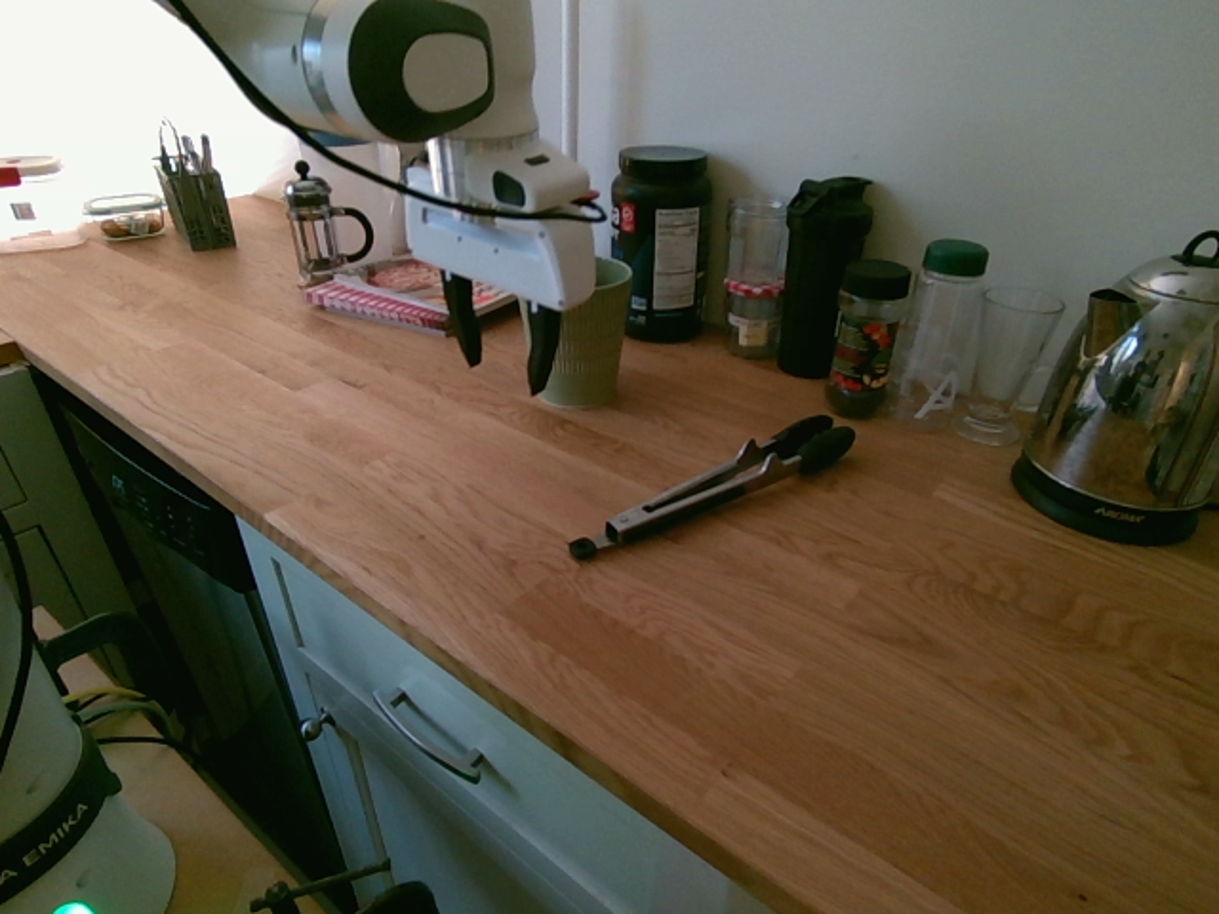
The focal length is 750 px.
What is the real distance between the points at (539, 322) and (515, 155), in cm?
13.3
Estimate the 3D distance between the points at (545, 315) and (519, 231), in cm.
7.3
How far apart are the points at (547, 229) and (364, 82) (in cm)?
15.6
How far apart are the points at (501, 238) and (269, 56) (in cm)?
19.8
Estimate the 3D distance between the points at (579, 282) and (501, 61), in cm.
16.3
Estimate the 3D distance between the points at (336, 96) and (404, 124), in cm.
4.5
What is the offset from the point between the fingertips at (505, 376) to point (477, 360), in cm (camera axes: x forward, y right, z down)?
2.0, -3.1, -1.7
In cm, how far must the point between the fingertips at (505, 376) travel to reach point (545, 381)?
4.9
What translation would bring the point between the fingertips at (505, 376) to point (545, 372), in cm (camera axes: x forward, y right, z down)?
-3.5, 4.1, 0.0
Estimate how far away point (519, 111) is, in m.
0.560
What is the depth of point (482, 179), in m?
0.563
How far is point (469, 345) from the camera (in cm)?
71.6
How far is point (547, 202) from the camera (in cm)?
55.3
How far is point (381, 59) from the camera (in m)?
0.452
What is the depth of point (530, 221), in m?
0.564
